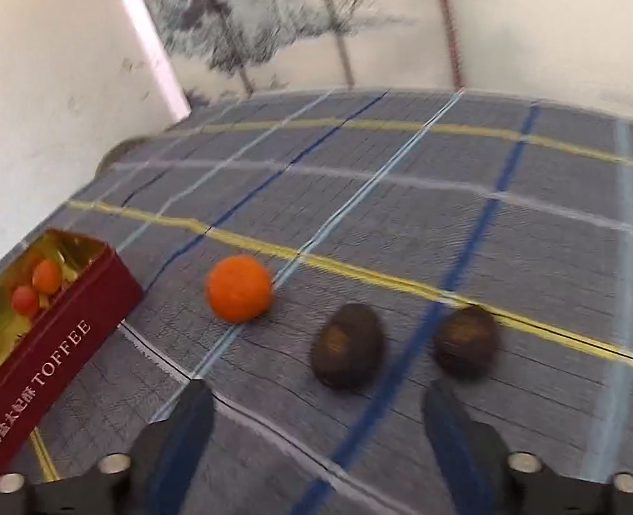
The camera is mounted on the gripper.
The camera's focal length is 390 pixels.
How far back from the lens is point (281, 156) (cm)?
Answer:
40.5 cm
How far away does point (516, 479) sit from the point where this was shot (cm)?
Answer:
6.3 cm
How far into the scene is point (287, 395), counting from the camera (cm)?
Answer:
17.8 cm
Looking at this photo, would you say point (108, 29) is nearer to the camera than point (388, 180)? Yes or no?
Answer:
No
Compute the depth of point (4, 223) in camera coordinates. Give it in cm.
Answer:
130.0 cm
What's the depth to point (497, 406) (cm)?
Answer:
14.4 cm
